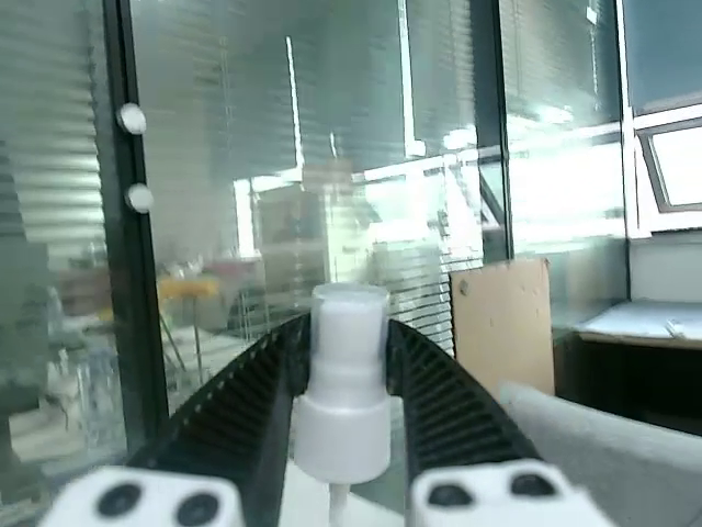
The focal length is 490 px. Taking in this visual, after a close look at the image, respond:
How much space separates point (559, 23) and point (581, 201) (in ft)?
1.820

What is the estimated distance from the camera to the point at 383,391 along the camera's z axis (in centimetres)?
13.1

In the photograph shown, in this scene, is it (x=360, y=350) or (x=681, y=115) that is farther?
(x=681, y=115)

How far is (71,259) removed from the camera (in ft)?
1.897

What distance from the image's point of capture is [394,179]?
0.958 metres

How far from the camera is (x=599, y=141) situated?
1749 millimetres

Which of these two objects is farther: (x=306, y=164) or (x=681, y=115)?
(x=681, y=115)

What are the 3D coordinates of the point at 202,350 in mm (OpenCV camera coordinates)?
(-225, 121, 689)

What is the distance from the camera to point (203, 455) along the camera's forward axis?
8.4 cm

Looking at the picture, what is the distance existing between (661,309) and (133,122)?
1.999 metres

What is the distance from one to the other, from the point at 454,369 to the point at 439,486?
0.035m

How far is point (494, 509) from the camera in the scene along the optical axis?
2.80 inches

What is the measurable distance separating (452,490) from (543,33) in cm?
159.0

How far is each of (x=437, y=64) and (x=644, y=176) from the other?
4.710 feet

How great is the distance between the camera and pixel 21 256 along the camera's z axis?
542 millimetres

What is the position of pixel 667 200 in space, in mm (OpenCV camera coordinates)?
(1236, -259, 2024)

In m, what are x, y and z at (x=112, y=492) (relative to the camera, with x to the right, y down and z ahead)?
(-0.036, 0.033, 0.072)

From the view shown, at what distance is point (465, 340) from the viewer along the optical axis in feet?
3.685

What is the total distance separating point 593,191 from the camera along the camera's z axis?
1.722 metres

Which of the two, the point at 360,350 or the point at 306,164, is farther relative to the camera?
the point at 306,164

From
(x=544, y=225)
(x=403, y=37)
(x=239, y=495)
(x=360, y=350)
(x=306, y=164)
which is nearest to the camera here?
(x=239, y=495)

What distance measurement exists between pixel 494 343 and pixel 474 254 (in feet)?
0.757

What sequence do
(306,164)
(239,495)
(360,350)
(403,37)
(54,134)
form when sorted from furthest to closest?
(403,37) > (306,164) > (54,134) > (360,350) > (239,495)
